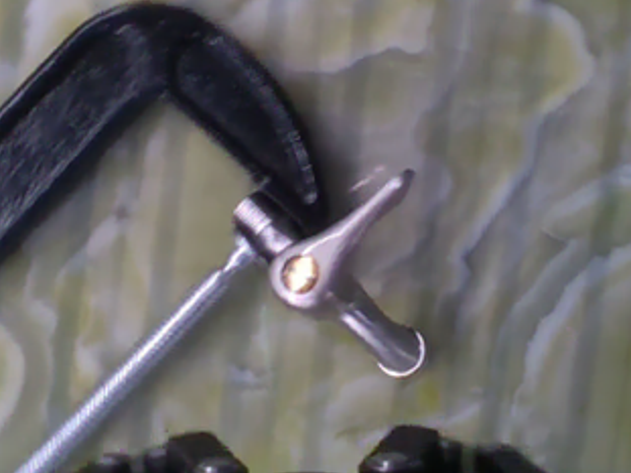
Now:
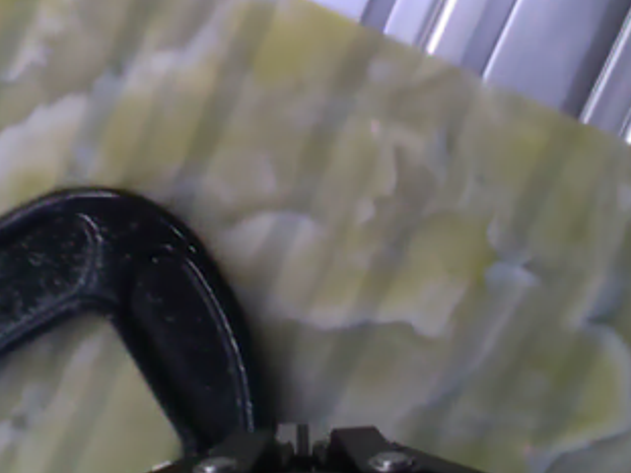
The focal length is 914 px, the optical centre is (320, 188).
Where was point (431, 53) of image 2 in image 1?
out of view
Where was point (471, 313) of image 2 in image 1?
[441, 24]
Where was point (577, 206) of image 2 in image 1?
out of view
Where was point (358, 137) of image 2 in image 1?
out of view
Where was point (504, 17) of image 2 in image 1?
out of view
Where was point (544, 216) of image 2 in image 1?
out of view
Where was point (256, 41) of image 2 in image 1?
out of view
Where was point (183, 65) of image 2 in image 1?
out of view
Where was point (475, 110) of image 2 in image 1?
out of view
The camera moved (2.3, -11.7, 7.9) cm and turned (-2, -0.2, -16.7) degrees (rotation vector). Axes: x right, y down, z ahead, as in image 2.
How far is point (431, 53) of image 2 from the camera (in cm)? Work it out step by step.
Match in image 1: out of view, so can't triangulate
Estimated depth ≈ 33.5 cm
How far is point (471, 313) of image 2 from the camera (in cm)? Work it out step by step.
Match in image 1: (441, 24)
Lens distortion: small
Without the rotation = (441, 24) rotated by (2, 0.2, 16.7) degrees = (492, 34)
Shift in y = 34 − 313 = -279 px
Pixels from centre = 34 − 188 = -154 px
Depth = (focal length × move down − pixels from centre × move ahead) ÷ shift = (914 × (-11.7) − (-154) × 7.9) ÷ (-279) = (-10693.8 − (-1216.6)) ÷ (-279) = -9477.2 ÷ (-279) = 34.0 cm
